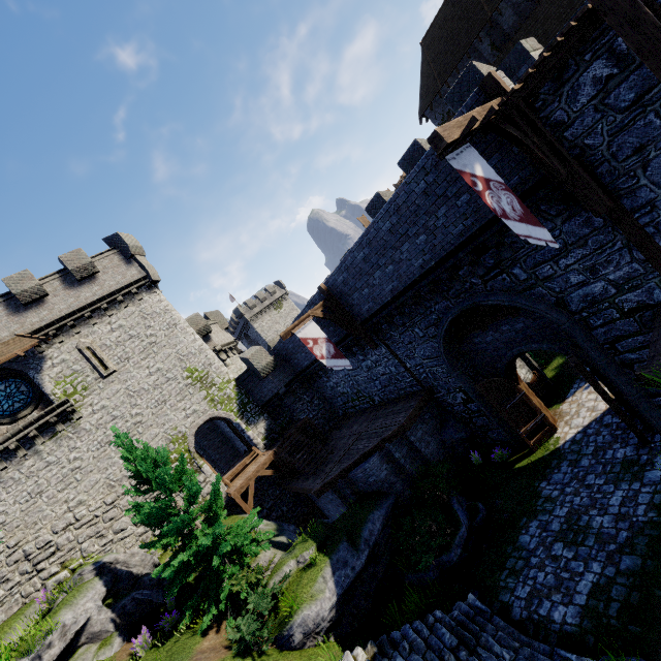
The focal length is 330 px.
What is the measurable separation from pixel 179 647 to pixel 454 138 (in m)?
15.9

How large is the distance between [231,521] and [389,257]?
51.0 ft

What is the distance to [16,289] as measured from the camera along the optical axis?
61.9 feet

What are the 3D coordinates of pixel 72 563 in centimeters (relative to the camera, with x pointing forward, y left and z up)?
(1590, 1240, -1120)

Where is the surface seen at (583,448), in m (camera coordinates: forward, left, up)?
(11.72, -8.95, -4.19)

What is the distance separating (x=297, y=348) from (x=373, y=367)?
18.5 ft

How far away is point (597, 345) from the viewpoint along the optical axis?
9.56 m

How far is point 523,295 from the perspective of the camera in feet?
33.5

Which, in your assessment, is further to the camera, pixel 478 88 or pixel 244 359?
pixel 244 359

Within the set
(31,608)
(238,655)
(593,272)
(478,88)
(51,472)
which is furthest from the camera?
(51,472)

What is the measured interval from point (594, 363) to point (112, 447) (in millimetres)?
23166

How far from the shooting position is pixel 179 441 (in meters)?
20.2

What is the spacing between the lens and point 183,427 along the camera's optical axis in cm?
2055

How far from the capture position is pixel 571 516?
9.65 metres

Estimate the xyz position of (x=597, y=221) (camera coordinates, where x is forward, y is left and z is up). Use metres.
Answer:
(8.05, -6.51, 2.66)

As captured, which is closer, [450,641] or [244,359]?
[450,641]

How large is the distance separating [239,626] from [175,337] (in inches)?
664

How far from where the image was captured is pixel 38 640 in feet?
34.3

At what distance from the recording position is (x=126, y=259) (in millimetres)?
22484

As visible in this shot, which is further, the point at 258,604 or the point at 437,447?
the point at 437,447

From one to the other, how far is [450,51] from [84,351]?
39.3 metres

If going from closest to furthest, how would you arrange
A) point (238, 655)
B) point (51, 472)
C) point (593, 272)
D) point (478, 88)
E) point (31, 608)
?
point (478, 88) → point (593, 272) → point (238, 655) → point (31, 608) → point (51, 472)

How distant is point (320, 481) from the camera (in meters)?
15.6
